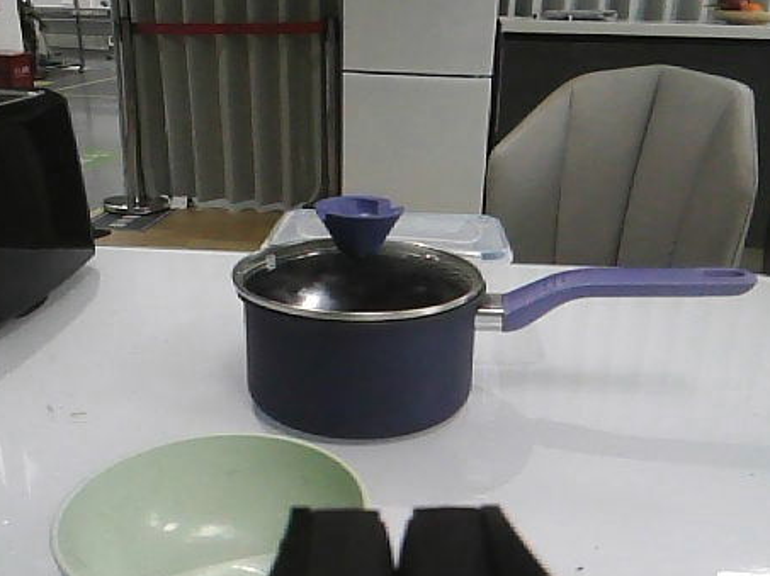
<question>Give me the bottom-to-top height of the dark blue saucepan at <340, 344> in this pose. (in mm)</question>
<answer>About 98mm</answer>
